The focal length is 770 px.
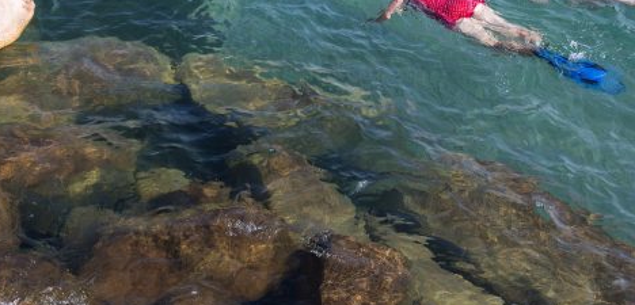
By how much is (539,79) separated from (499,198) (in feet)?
10.6

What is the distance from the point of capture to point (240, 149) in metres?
9.65

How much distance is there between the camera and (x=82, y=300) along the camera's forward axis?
22.8 feet

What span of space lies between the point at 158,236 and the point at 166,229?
0.13m

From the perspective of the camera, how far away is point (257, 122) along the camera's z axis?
1026 centimetres

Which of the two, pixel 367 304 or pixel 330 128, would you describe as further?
pixel 330 128

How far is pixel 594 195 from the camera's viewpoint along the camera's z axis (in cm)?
1040

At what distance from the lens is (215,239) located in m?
7.89

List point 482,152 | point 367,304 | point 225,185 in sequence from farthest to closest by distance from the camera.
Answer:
1. point 482,152
2. point 225,185
3. point 367,304

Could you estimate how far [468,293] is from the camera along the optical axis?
8.22m

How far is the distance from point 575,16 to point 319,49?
4437 mm

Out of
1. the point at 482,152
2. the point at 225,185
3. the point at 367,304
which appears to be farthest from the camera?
the point at 482,152

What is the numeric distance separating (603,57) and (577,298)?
5414 millimetres

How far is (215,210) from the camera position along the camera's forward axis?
27.4 feet

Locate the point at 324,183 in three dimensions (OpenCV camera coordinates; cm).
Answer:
(7, 37, 936)

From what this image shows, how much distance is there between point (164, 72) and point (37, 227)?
3670 millimetres

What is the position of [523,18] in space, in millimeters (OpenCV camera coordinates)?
(3417, -2272, 13456)

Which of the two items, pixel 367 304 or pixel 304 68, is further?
pixel 304 68

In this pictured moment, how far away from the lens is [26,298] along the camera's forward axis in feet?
22.2

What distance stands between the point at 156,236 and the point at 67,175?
1.56 metres

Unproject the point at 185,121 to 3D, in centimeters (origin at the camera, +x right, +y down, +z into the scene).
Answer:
(-174, -41, 1004)

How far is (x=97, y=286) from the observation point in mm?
7172

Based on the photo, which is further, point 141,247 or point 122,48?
point 122,48
